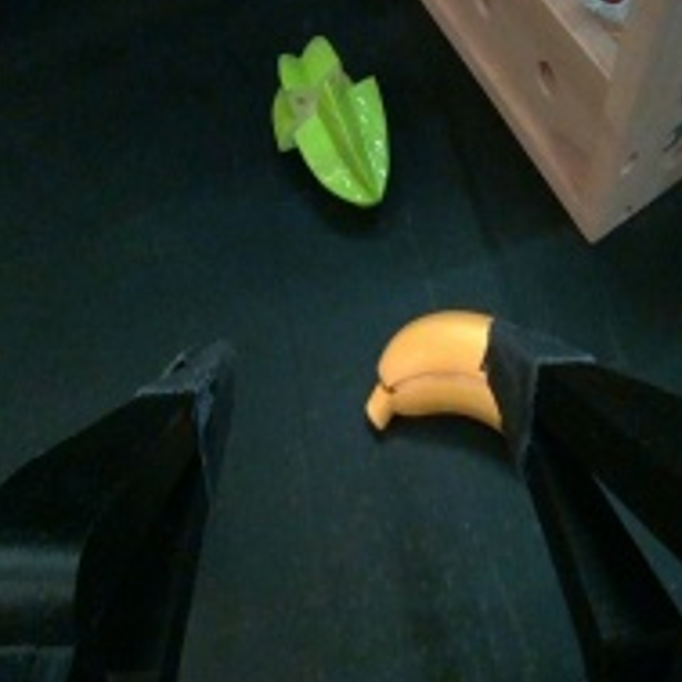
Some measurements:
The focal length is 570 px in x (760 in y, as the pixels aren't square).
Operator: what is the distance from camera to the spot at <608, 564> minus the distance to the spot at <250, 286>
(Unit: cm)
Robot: -21.0
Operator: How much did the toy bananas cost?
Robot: Can't tell from the photo
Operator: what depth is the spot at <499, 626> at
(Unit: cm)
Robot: 24.2
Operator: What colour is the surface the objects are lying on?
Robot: The surface is very dark, close to black.
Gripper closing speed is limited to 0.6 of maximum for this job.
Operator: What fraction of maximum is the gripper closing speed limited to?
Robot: 0.6 of maximum
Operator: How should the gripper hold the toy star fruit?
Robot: Gently, around its middle
